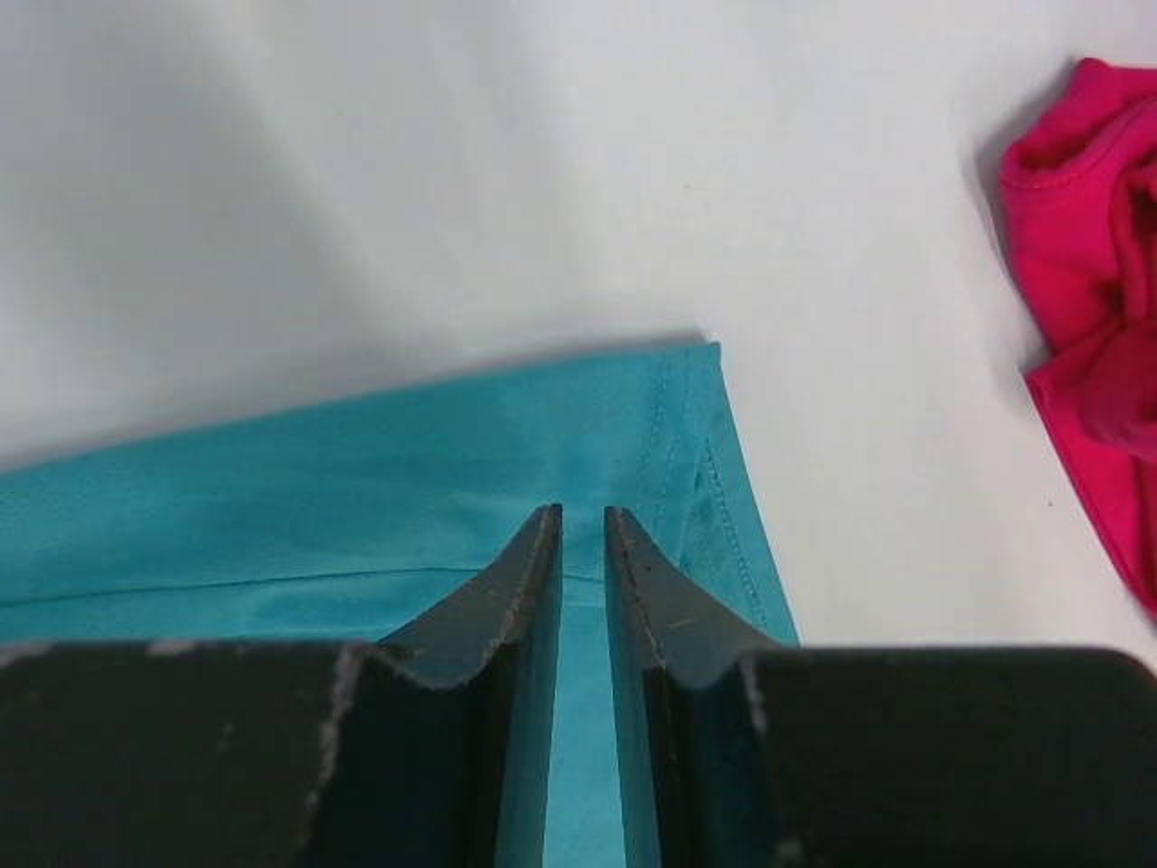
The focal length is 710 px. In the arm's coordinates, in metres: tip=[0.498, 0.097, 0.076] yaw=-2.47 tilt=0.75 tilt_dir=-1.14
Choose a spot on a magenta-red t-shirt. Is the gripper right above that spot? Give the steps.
Magenta-red t-shirt: pixel (1094, 272)
Spot straight below the gripper: (543, 467)
Offset right in the image ≈ 0.176 m
Offset up in the image ≈ 0.056 m
Image right, in the arm's axes = (cos(yaw), sin(yaw)) = (cos(-2.47), sin(-2.47)) = (-0.783, -0.622)
Image up, in the arm's axes = (-sin(yaw), cos(yaw)) = (0.622, -0.783)
Move = offset right * image right + offset up * image up = 0.176 * (-0.783, -0.622) + 0.056 * (0.622, -0.783) = (-0.103, -0.153) m
Goal = tip + move = (0.498, 0.097) + (-0.103, -0.153) = (0.395, -0.056) m
Length of the move = sqrt((-0.103)^2 + (-0.153)^2) = 0.184 m
Lined up (within 0.02 m)? 0.184 >= 0.02, so no
